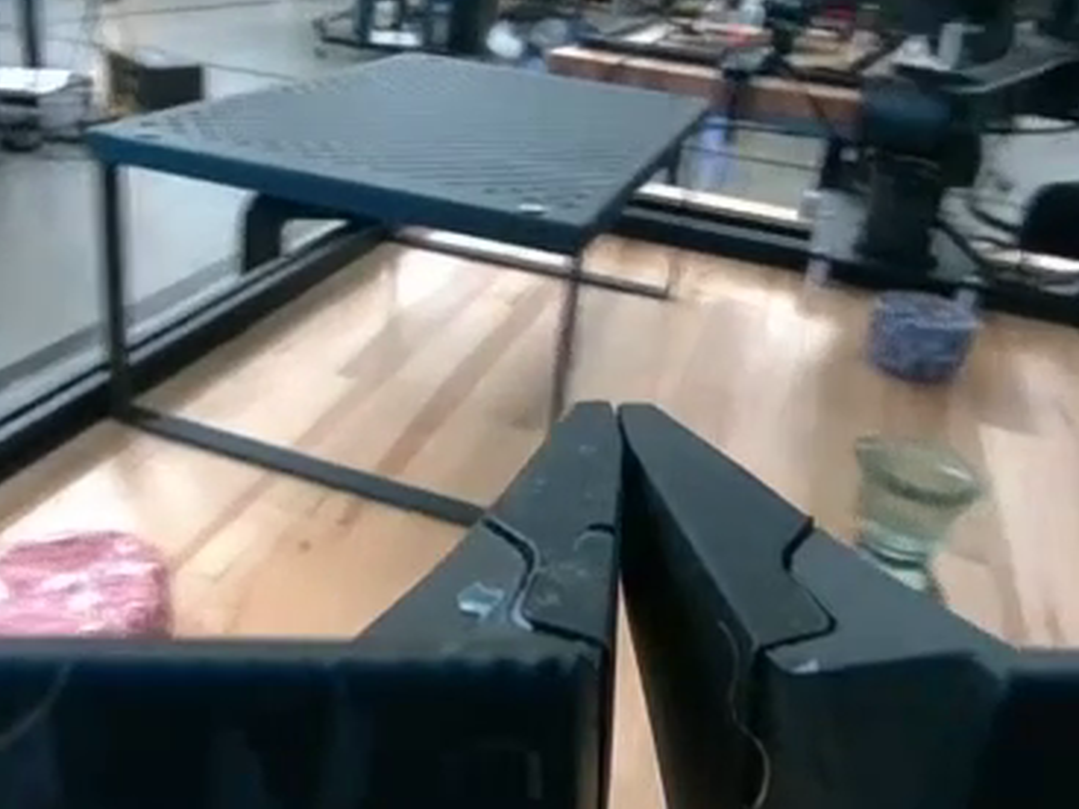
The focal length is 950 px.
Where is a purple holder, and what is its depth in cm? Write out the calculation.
Pixel: (922, 335)
Opposite edges: (873, 321), (967, 353)
Span in the image = √((967 − 873)² + (353 − 321)²) = 99 px
Actual span ≈ 5.9 cm
Depth = focal length × actual span ÷ span in the image = 950 × 5.9 ÷ 99 = 56.6 cm
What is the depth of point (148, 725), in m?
0.035
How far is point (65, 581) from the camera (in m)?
0.287
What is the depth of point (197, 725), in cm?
3.5
